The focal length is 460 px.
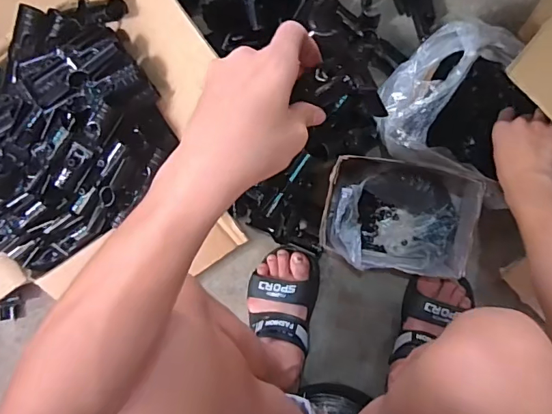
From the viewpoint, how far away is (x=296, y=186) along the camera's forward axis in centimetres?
67.7

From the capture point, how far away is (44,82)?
0.62m

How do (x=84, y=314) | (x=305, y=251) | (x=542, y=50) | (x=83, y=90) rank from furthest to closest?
(x=305, y=251), (x=83, y=90), (x=542, y=50), (x=84, y=314)

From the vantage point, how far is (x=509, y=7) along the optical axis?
0.68m

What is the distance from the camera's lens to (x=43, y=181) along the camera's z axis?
59.7 centimetres

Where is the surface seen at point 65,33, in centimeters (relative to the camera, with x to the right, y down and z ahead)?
(-30.1, -24.8, 65.6)

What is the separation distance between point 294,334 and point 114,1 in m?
0.51

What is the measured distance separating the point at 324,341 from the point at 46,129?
0.52 meters

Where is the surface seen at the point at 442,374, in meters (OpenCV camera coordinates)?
(0.121, 0.122, 0.334)

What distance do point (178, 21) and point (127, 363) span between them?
406 mm

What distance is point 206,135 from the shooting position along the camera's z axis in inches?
11.62

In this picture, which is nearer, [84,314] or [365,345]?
[84,314]

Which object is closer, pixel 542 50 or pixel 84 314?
pixel 84 314

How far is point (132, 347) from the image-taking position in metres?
0.31

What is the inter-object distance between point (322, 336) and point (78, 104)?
0.51m

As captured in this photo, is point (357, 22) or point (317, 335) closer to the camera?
point (357, 22)

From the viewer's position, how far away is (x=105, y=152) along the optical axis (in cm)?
58.5

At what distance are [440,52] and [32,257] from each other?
2.118 ft

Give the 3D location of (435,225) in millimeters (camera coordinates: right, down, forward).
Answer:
(246, 29, 706)

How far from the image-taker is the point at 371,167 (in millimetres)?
684

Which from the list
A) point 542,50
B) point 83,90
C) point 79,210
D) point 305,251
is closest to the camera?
point 542,50

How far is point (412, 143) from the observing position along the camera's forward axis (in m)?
0.60

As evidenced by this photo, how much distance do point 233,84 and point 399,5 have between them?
1.624ft
